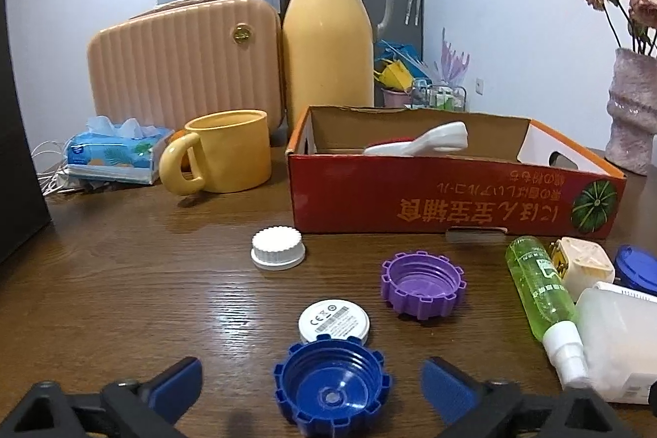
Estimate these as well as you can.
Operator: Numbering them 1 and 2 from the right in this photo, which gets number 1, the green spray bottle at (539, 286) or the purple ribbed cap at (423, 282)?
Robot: The green spray bottle
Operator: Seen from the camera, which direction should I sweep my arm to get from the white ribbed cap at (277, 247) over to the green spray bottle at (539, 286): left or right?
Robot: Right
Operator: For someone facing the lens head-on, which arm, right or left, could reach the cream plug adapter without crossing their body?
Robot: Left
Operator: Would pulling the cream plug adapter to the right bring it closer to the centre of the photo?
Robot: No
